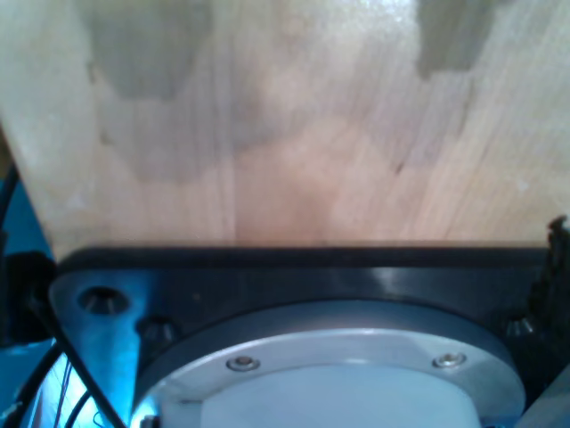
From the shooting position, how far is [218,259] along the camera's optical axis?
0.429ft

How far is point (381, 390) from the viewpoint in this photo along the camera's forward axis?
5.28 inches

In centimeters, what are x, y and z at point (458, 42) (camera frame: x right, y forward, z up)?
(3.0, 9.4, 3.0)

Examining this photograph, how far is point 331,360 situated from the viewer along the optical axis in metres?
0.138

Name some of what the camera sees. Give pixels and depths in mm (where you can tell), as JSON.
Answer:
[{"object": "silver ring", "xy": [338, 356]}, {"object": "wood table", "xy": [294, 152], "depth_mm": 109}, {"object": "black base plate", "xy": [312, 267], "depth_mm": 129}]

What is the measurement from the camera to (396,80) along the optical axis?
9.8cm

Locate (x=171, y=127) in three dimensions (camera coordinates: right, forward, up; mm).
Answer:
(-21, 104, 17)

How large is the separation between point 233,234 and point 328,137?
35 millimetres

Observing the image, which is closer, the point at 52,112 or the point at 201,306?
the point at 52,112

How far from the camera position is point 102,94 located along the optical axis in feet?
0.322

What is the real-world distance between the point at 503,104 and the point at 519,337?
3.15 inches

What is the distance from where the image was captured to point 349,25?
0.091 m

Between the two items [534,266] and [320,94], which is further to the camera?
[534,266]

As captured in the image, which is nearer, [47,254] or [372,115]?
[372,115]

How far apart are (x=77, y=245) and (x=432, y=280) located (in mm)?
85

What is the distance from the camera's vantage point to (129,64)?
9.4 centimetres

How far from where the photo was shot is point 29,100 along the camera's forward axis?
0.098 metres

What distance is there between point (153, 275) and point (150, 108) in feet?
0.142
